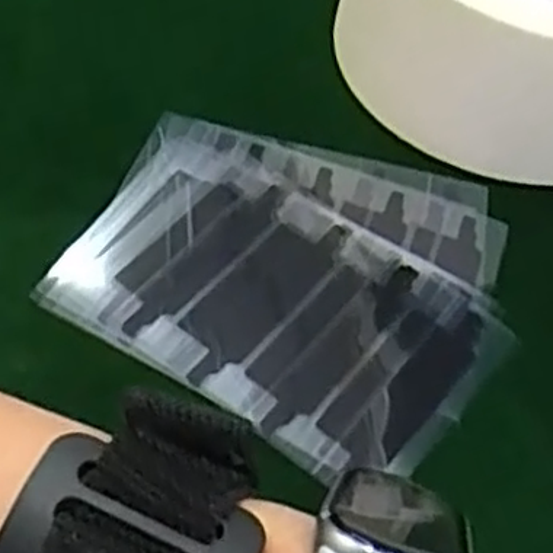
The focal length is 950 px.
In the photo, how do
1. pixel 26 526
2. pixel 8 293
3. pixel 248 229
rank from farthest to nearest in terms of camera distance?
pixel 248 229 > pixel 8 293 > pixel 26 526

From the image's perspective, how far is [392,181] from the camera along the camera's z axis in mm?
288

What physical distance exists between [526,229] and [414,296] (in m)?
0.045

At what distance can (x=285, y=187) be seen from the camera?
0.280 metres

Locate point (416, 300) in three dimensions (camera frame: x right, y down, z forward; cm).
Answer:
(3.7, 0.7, 26.1)

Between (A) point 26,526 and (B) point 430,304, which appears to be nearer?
(A) point 26,526

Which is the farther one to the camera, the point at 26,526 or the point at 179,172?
the point at 179,172

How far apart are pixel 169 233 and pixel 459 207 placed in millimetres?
85

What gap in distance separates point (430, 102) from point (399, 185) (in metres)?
0.027

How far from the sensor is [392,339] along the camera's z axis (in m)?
0.251

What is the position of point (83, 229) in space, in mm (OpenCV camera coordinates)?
(-53, -13, 257)

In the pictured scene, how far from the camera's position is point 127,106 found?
0.315 meters

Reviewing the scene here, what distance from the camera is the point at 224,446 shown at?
0.494 ft

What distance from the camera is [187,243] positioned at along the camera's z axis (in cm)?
26.2

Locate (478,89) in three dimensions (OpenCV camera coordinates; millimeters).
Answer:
(54, -51, 269)

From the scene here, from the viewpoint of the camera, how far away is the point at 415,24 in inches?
10.38

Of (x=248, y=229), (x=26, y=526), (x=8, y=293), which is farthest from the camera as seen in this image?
(x=248, y=229)

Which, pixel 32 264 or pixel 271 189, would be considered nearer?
pixel 32 264

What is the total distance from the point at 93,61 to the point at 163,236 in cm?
10.3

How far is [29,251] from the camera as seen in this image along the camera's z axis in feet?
0.830

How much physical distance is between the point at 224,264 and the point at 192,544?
0.416 ft

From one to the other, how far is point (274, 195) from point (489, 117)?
0.064m

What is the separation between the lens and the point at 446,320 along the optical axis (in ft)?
0.847
